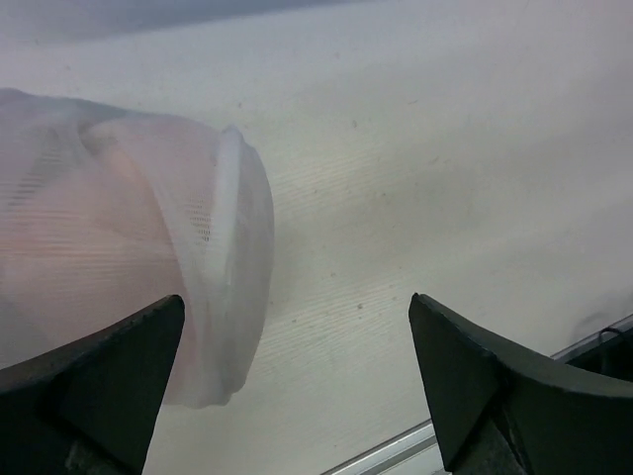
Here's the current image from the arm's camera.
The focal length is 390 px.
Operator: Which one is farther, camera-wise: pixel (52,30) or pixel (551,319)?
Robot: Pixel (551,319)
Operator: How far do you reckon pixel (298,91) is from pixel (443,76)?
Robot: Around 14.5 cm
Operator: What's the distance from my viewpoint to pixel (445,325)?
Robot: Around 11.4 cm
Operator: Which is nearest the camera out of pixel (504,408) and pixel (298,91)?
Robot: Pixel (504,408)
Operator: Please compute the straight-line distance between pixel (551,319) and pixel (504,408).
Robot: Around 35.1 cm
